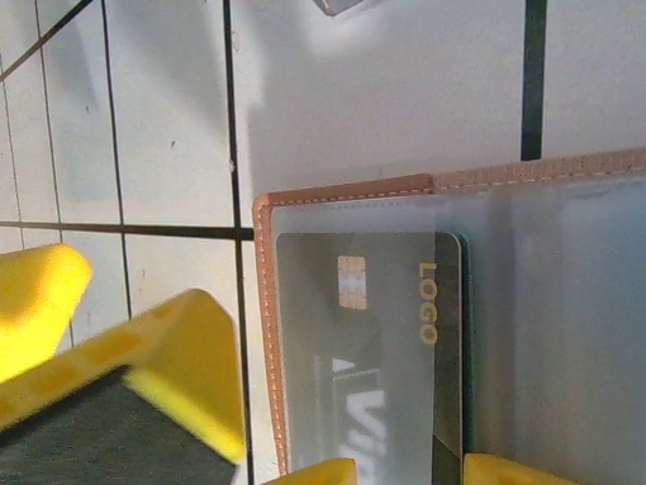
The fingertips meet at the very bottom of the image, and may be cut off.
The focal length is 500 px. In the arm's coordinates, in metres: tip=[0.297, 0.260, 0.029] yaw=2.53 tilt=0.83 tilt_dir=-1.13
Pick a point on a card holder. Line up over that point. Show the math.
Card holder: at (601, 318)
Going straight down, the gripper lands at: (439, 466)
Offset right in the picture ≈ 0.031 m
Offset up in the picture ≈ 0.032 m
Picture right, in the arm's axes = (cos(yaw), sin(yaw)) = (cos(2.53), sin(2.53)) = (-0.819, 0.574)
Picture up, in the arm's axes = (-sin(yaw), cos(yaw)) = (-0.574, -0.819)
Move = offset right * picture right + offset up * picture up = 0.031 * (-0.819, 0.574) + 0.032 * (-0.574, -0.819) = (-0.044, -0.008) m
Target = tip + move = (0.297, 0.260) + (-0.044, -0.008) = (0.253, 0.252) m
Distance to move = sqrt((-0.044)^2 + (-0.008)^2) = 0.045 m
Lined up to begin with (within 0.02 m)? 0.045 >= 0.02, so no
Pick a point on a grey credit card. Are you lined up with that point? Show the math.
Grey credit card: at (371, 343)
Going straight down, the gripper lands at: (439, 466)
Offset right in the picture ≈ -0.017 m
Offset up in the picture ≈ 0.023 m
Picture right, in the arm's axes = (cos(yaw), sin(yaw)) = (cos(2.53), sin(2.53)) = (-0.819, 0.574)
Picture up, in the arm's axes = (-sin(yaw), cos(yaw)) = (-0.574, -0.819)
Move = offset right * picture right + offset up * picture up = -0.017 * (-0.819, 0.574) + 0.023 * (-0.574, -0.819) = (0.001, -0.029) m
Target = tip + move = (0.297, 0.260) + (0.001, -0.029) = (0.298, 0.231) m
Distance to move = sqrt(0.001^2 + (-0.029)^2) = 0.029 m
Lined up (within 0.02 m)? 0.029 >= 0.02, so no
